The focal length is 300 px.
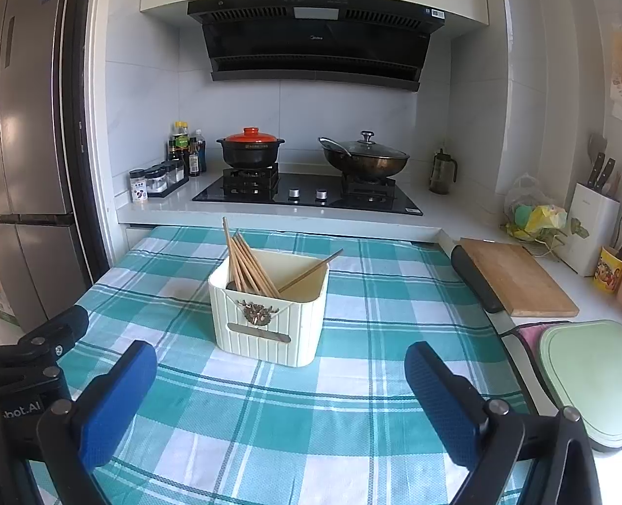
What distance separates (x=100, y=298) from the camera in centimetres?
52.2

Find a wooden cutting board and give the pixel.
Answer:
(514, 276)

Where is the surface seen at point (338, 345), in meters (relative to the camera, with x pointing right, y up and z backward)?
(0.048, -0.154, -0.485)

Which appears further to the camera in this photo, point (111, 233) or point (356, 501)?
point (111, 233)

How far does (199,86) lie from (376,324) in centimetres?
126.7

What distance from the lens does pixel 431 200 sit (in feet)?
3.636

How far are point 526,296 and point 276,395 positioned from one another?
51.0cm

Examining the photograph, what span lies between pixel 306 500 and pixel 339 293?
1.375 feet

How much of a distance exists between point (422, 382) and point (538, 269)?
2.384ft

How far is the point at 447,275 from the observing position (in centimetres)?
70.9

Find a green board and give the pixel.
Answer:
(598, 380)

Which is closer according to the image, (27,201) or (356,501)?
(356,501)

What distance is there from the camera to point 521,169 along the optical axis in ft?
2.691

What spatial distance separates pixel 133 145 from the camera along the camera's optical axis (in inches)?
34.86

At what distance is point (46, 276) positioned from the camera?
910 millimetres

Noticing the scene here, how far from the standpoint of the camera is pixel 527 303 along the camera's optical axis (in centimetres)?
47.0

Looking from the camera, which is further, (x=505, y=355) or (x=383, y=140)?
(x=383, y=140)

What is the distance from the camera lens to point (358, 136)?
4.183ft

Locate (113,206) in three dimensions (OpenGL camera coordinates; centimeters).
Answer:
(-63.4, 15.0, -81.9)
